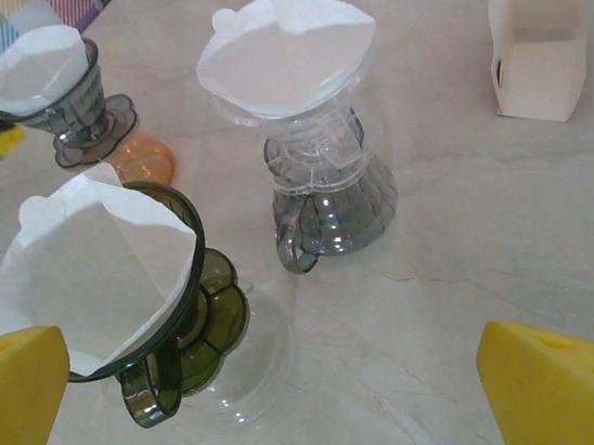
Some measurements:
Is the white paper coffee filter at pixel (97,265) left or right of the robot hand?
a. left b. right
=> a
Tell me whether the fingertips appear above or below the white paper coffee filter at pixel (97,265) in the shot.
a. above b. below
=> b
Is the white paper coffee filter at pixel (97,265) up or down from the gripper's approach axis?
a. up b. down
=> b
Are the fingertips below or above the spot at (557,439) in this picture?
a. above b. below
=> a
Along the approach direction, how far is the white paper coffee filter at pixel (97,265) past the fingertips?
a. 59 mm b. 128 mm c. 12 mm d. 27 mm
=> b
